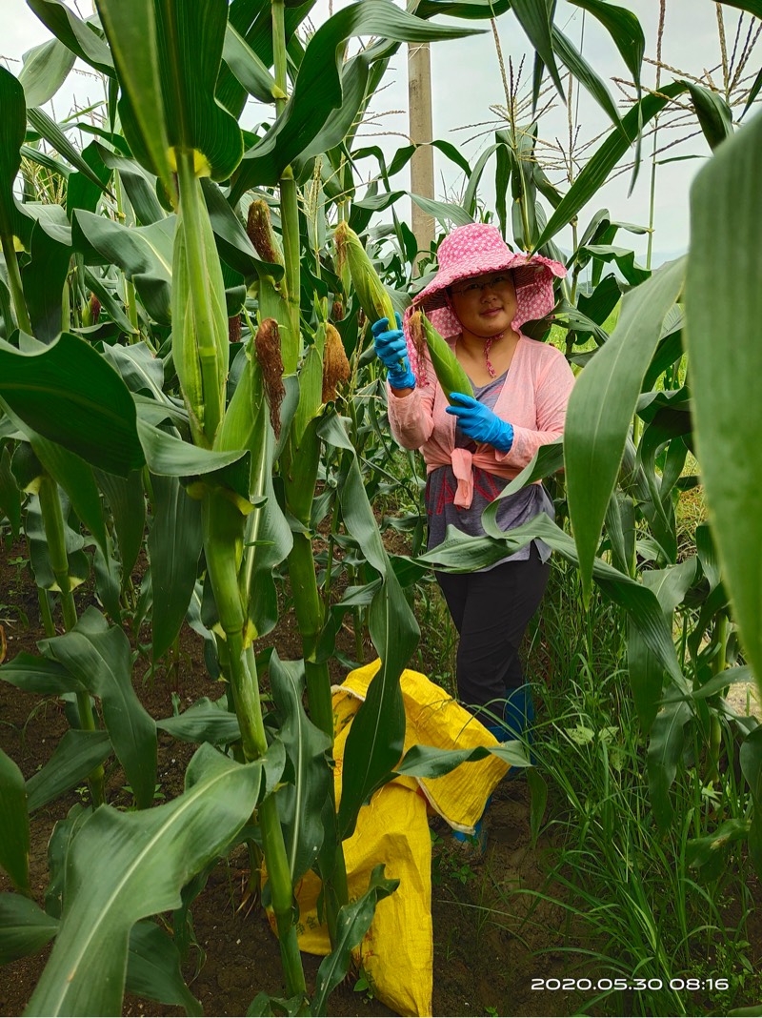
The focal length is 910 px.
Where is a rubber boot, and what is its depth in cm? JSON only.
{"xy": [475, 838], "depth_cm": 193.0}
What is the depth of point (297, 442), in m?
1.375
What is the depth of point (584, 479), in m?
0.780
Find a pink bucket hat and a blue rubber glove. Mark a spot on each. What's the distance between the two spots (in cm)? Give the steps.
Pink bucket hat: pixel (476, 262), depth ≈ 190.6 cm
Blue rubber glove: pixel (392, 354), depth ≈ 177.5 cm
Difference across the image ≈ 27.6 cm
Depth difference = 190.6 − 177.5 = 13.1 cm
Straight-line distance = √(difference across the image² + depth difference²) = √(27.6² + 13.1²) = 30.6 cm
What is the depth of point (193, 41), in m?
0.993
